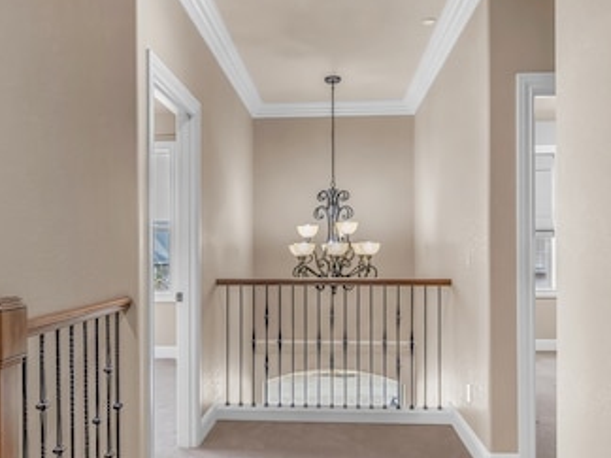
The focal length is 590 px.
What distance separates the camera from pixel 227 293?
4551 mm

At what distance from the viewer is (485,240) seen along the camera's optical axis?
328cm

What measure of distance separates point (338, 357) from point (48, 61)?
4.66 m

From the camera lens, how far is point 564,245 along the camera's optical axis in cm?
215

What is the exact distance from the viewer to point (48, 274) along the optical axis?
8.69ft

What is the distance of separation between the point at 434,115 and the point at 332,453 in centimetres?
296

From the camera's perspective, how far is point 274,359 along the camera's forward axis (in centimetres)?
624

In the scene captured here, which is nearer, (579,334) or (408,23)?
(579,334)

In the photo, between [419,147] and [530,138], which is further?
[419,147]

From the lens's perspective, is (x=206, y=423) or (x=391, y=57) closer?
(x=206, y=423)

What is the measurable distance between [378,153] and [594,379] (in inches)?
191

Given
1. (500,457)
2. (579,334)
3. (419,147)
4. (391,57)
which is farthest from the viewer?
(419,147)

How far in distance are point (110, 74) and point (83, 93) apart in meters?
0.15

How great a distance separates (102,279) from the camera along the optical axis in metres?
2.63

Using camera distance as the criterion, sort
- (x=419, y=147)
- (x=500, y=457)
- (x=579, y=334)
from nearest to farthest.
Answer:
(x=579, y=334)
(x=500, y=457)
(x=419, y=147)

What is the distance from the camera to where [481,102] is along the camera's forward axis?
3396 mm

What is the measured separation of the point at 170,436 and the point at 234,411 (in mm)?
581

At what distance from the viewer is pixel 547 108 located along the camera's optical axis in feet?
22.5

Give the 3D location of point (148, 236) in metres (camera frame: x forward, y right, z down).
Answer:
(2.79, -0.75, 0.04)

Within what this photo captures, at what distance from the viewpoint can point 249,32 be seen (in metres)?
4.28

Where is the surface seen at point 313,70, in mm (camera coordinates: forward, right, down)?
(5195, 70, -1364)

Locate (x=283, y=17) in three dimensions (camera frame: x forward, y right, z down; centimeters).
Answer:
(401, -15, -140)

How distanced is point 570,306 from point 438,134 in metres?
3.07
